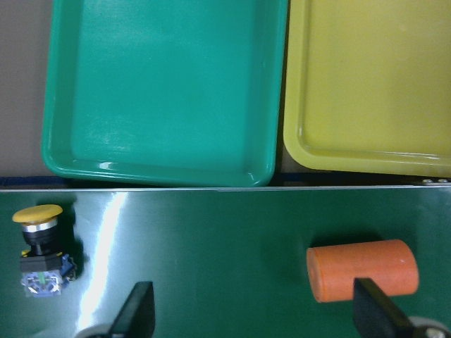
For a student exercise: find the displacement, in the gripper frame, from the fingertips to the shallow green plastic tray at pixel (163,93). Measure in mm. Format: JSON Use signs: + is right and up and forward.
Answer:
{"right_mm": -84, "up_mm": 119, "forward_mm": 225}
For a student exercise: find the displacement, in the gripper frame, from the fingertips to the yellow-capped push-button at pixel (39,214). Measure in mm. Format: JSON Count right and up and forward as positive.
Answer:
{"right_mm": -169, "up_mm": 7, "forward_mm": 115}
